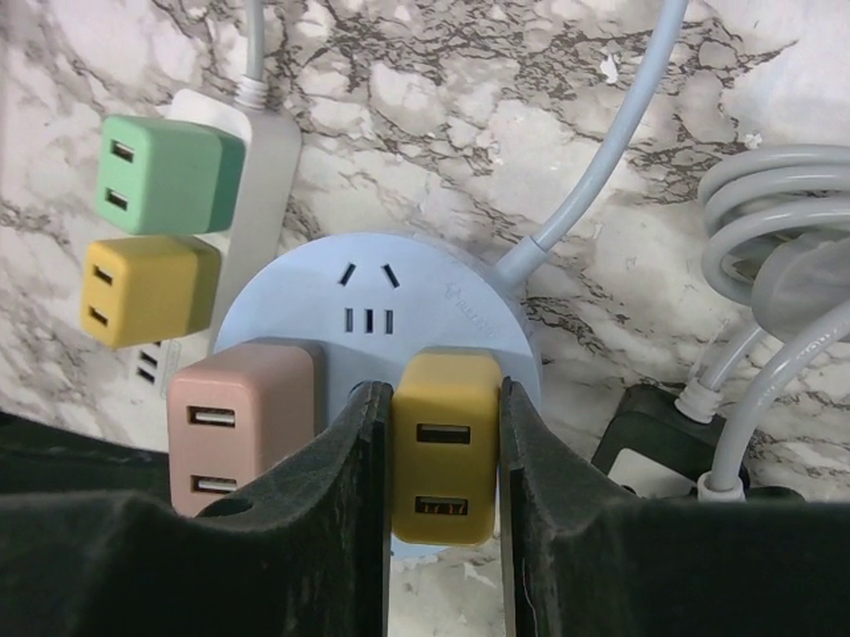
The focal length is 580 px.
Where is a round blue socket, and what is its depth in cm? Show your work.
Position in the image: (365, 285)
Opposite edges: (217, 338), (523, 313)
Size in pixels = √((523 - 217)² + (338 - 313)²) = 307 px
Actual size ≈ 9.7 cm
Distance from the camera = focal length · actual size / size in pixels = 580 · 9.7 / 307 = 18.3 cm
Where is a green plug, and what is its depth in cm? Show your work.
Position in the image: (166, 173)
Opposite edges: (164, 233), (175, 120)
Size in pixels = √((175 - 164)² + (233 - 120)²) = 114 px
Actual size ≈ 4.3 cm
Distance from the camera = focal length · actual size / size in pixels = 580 · 4.3 / 114 = 21.9 cm
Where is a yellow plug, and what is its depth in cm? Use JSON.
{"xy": [444, 445], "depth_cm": 13.1}
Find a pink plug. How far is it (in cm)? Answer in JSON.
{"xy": [241, 425], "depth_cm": 13.7}
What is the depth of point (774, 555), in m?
0.03
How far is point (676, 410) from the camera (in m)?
0.20
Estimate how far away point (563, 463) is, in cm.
8.9
